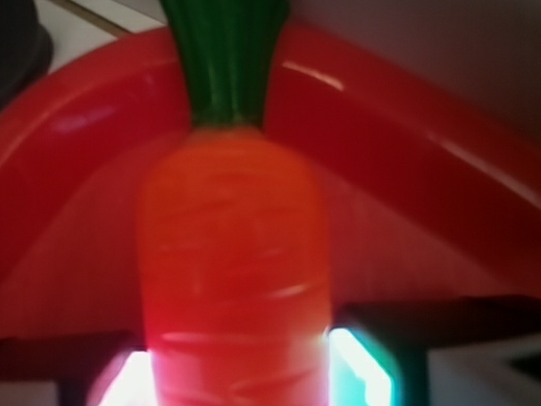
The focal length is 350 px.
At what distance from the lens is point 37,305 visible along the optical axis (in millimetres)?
74

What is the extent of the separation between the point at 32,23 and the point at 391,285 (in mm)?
111

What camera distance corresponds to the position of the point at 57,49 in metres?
0.096

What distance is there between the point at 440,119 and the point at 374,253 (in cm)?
3.1

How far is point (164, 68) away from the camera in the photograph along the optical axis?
73 mm

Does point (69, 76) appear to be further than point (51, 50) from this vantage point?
No

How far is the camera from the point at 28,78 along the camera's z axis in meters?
0.090

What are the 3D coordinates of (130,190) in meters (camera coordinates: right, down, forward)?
(-0.033, -0.003, 0.078)

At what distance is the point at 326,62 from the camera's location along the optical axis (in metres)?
0.073

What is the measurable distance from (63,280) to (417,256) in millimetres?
81

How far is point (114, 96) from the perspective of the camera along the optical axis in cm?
7.3

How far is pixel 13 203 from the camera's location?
71 mm

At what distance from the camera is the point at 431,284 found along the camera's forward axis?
0.254ft

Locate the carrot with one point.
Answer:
[233, 306]

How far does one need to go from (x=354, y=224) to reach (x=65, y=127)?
68 mm

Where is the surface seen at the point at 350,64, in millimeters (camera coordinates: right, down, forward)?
(17, -29, 73)

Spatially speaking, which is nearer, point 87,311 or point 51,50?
point 87,311
